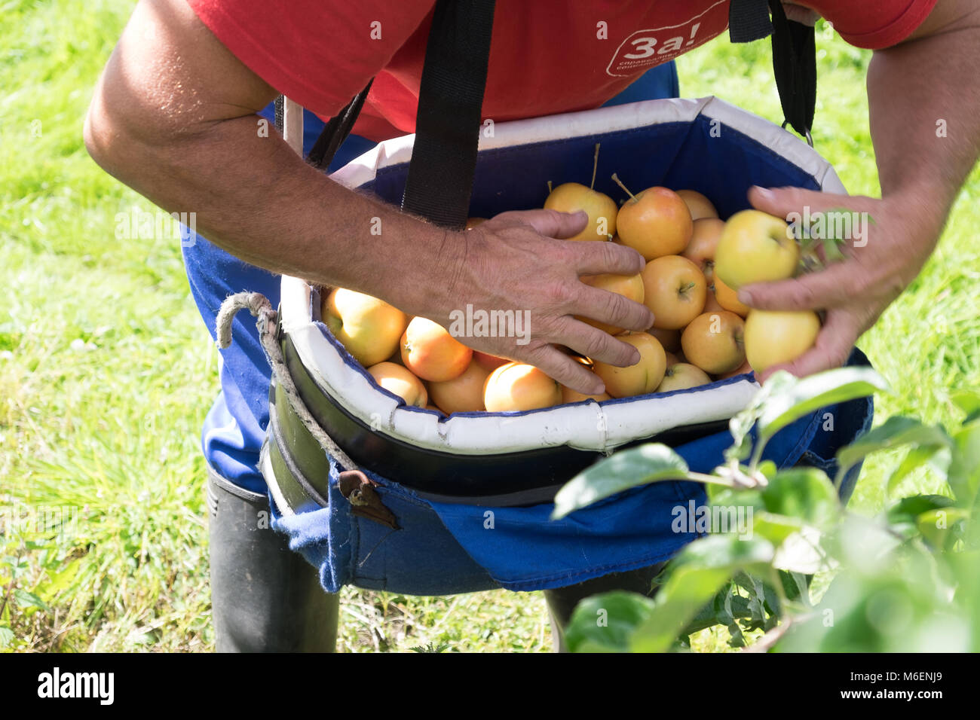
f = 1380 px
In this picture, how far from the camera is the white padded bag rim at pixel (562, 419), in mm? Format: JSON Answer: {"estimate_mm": 1064}
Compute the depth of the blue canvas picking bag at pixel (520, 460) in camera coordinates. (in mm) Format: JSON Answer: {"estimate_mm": 1082}
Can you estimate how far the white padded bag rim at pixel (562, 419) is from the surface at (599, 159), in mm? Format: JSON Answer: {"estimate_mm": 328}
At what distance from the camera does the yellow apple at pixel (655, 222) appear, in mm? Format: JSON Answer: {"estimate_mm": 1246}
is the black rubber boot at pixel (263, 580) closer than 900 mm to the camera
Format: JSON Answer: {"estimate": false}
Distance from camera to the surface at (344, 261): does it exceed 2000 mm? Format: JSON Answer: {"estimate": false}
